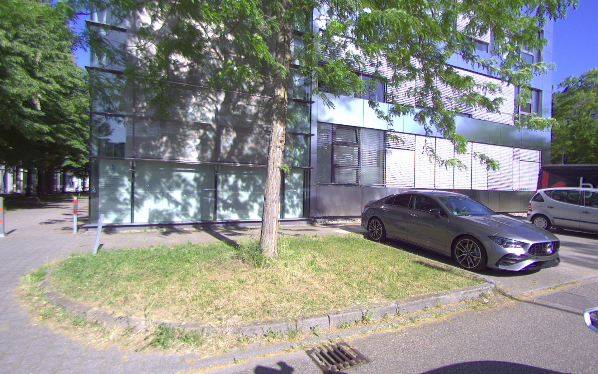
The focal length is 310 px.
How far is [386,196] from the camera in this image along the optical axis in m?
8.26

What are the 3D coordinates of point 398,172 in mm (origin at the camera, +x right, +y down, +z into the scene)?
(4104, -693, 12960)

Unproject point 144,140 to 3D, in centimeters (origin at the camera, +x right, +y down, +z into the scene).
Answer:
(-416, -125, 813)

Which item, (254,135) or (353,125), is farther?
(353,125)

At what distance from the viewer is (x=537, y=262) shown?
5568 mm

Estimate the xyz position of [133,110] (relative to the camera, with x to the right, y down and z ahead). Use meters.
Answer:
(-4.35, -1.95, 7.94)

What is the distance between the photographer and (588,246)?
320 inches

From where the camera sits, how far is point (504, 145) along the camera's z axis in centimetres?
1638

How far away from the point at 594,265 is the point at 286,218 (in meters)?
7.58

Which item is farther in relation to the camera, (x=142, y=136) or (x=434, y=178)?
(x=434, y=178)

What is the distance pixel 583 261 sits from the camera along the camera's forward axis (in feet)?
21.5

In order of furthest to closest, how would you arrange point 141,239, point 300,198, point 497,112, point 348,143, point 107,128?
point 107,128 → point 348,143 → point 300,198 → point 141,239 → point 497,112

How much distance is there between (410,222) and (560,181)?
10024mm

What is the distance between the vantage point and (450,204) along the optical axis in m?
7.94

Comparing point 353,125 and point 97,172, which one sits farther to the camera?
point 353,125

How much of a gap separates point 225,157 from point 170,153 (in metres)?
1.49

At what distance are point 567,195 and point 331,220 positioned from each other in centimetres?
916

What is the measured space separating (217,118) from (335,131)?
4700 millimetres

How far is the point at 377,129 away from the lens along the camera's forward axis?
42.4 feet

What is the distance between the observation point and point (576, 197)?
34.0 feet

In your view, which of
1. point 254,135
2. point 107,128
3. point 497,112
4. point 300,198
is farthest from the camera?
point 107,128

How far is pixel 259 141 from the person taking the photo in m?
9.53

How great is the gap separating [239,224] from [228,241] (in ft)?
7.82
